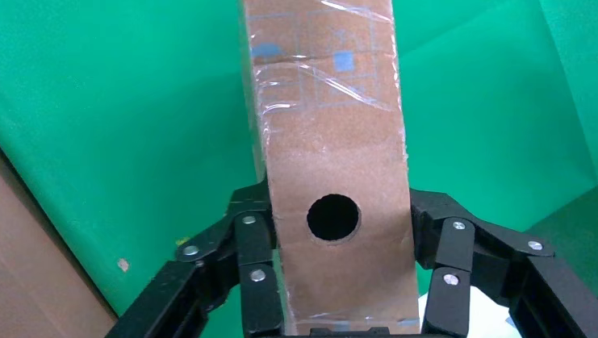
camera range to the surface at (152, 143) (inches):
13.0
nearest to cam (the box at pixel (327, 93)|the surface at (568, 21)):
box at pixel (327, 93)
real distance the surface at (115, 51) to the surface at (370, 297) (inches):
11.7
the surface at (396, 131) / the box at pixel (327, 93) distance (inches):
1.1
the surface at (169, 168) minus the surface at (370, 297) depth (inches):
8.0
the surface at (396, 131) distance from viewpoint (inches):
5.0
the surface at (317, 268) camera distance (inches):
5.2
